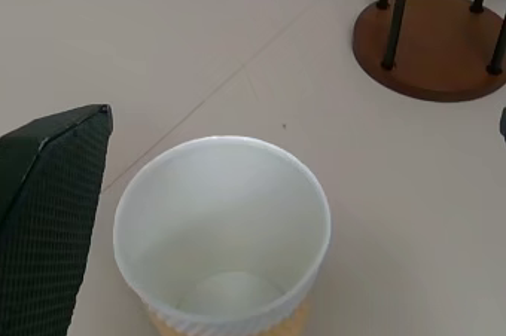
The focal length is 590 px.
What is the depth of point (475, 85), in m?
0.35
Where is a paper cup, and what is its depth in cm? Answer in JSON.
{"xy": [222, 222], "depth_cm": 24.2}
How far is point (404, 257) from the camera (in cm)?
27.9
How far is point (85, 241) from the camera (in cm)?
8.9
